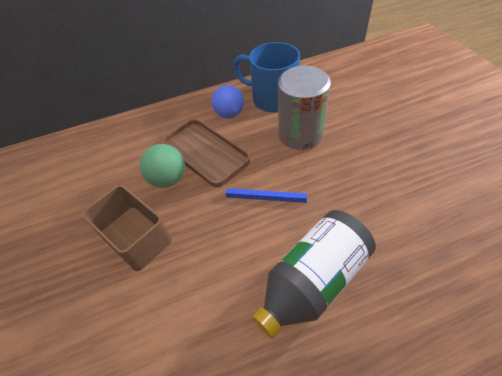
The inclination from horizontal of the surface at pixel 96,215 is 90°.
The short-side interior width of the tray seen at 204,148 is 7.3 centimetres.
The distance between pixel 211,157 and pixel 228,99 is 10.4 centimetres.
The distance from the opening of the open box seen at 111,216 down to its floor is 5.0 centimetres.
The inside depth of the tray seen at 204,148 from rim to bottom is 0.9 centimetres.
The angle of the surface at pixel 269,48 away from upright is 0°.
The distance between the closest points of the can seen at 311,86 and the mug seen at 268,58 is 3.2 centimetres.
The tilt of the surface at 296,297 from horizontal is 40°.
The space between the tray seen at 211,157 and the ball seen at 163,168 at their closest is 1.0 centimetres.
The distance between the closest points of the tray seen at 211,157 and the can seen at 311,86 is 6.1 centimetres.
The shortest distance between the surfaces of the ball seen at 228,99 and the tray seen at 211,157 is 2.8 centimetres.
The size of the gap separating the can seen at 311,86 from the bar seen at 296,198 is 9.1 centimetres.
